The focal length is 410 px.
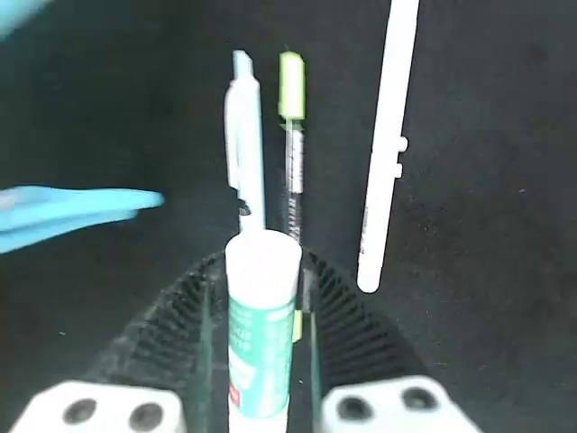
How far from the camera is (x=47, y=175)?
0.20 metres

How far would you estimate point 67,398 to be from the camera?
75 millimetres

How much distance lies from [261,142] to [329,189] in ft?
0.14

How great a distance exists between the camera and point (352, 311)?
106 mm

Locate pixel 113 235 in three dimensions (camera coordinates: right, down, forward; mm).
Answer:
(-86, 11, 208)

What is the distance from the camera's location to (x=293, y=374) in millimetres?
232

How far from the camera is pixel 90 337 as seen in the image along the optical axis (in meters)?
0.22

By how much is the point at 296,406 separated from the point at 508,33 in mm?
227

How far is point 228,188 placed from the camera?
0.21m

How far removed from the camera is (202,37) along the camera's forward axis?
18.8 centimetres

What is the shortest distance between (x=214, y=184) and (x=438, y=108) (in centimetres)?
11.8

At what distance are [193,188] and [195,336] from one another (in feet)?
0.39

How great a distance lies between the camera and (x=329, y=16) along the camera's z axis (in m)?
0.19

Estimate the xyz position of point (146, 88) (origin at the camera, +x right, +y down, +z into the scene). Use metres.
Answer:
(-0.064, -0.059, 0.192)
